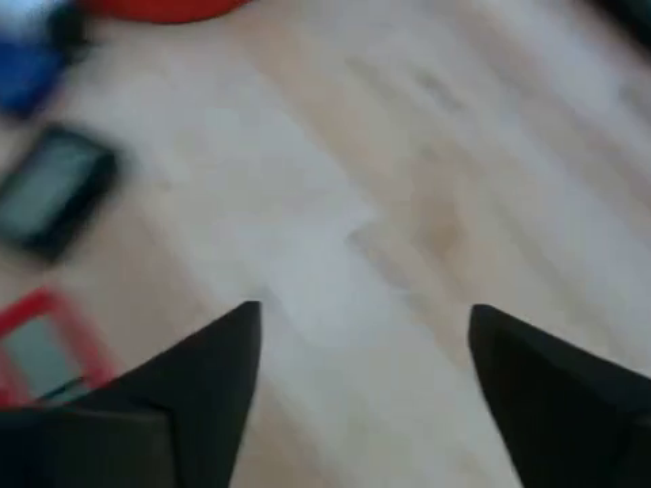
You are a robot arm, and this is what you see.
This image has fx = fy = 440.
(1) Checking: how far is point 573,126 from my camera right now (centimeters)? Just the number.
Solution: 26.4
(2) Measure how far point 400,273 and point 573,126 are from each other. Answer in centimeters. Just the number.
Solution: 14.8
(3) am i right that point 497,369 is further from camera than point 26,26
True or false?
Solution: false
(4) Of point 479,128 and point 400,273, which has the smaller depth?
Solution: point 400,273
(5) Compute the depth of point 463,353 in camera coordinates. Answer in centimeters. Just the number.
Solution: 20.6
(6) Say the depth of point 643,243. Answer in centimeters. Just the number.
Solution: 24.1
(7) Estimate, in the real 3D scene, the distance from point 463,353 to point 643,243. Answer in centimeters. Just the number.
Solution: 12.7
